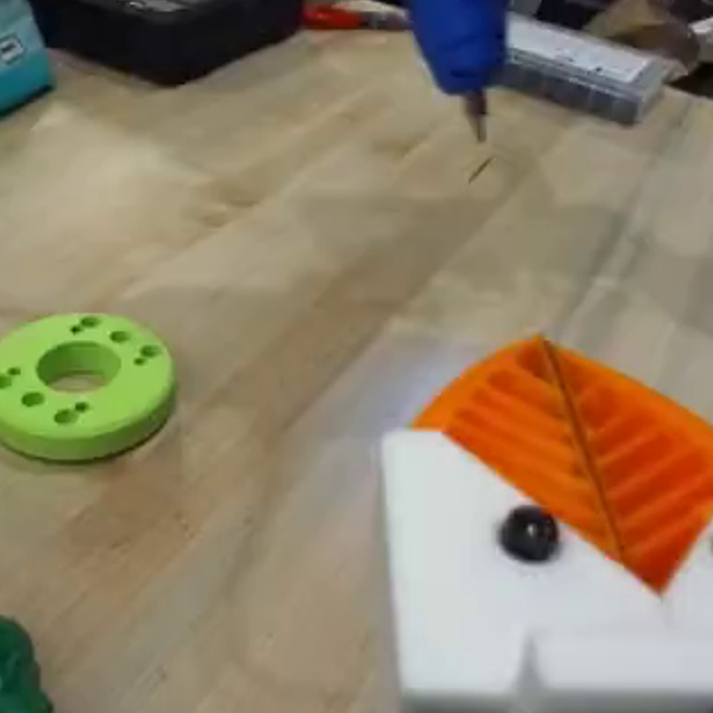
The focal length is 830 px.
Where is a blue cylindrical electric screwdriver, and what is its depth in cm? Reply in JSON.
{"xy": [458, 1], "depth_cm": 36.9}
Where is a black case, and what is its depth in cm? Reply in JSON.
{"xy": [163, 12], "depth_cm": 68.3}
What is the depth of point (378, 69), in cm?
81.0
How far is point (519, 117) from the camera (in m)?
0.761
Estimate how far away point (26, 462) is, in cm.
36.6
